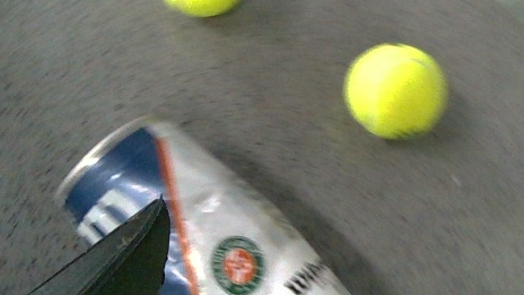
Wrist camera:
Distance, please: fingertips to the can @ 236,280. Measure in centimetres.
12.9 centimetres
